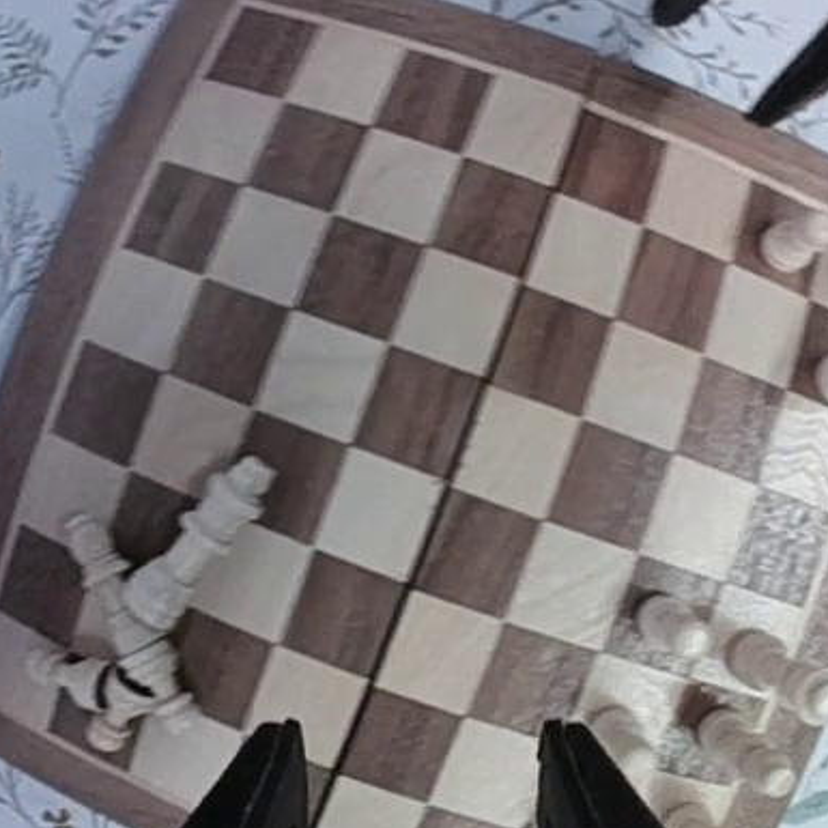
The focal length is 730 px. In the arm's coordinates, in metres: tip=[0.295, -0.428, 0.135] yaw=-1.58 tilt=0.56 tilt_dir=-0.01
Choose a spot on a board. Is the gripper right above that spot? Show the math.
Board: pixel (398, 248)
Where the gripper would land: (424, 614)
Error right in the picture ≈ -0.007 m
Error up in the picture ≈ 0.104 m
Picture right, in the arm's axes = (cos(yaw), sin(yaw)) = (cos(-1.58), sin(-1.58)) = (-0.009, -1.000)
Picture up, in the arm's axes = (-sin(yaw), cos(yaw)) = (1.000, -0.009)
Move = error right × picture right + error up × picture up = -0.007 × (-0.009, -1.000) + 0.104 × (1.000, -0.009) = (0.104, 0.006) m
Goal = tip + move = (0.295, -0.428) + (0.104, 0.006) = (0.399, -0.422) m
Length of the move = √(0.104² + 0.006²) = 0.104 m
Lined up (within 0.02 m)? 0.104 ≥ 0.02, so no
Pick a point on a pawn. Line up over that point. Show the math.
Pawn: pixel (792, 241)
Where the gripper would land: (424, 614)
Error right in the picture ≈ 0.109 m
Error up in the picture ≈ 0.104 m
Picture right, in the arm's axes = (cos(yaw), sin(yaw)) = (cos(-1.58), sin(-1.58)) = (-0.009, -1.000)
Picture up, in the arm's axes = (-sin(yaw), cos(yaw)) = (1.000, -0.009)
Move = error right × picture right + error up × picture up = 0.109 × (-0.009, -1.000) + 0.104 × (1.000, -0.009) = (0.103, -0.110) m
Goal = tip + move = (0.295, -0.428) + (0.103, -0.110) = (0.398, -0.538) m
Length of the move = √(0.103² + (-0.110)²) = 0.151 m
Lined up already (within 0.02 m)? 0.151 ≥ 0.02, so no
